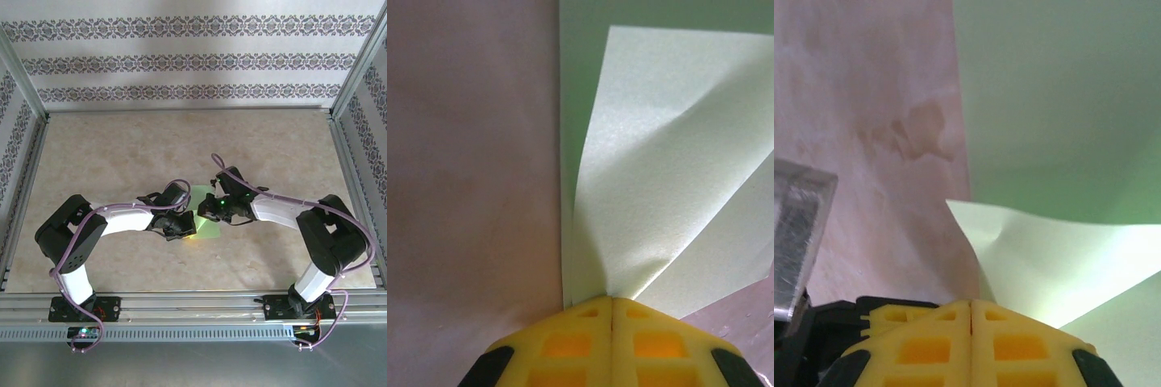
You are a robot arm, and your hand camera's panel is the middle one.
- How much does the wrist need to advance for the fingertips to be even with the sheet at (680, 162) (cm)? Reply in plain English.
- For the fingertips to be even with the sheet at (680, 162), the arm must advance 0.8 centimeters.
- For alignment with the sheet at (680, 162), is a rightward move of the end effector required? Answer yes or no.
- yes
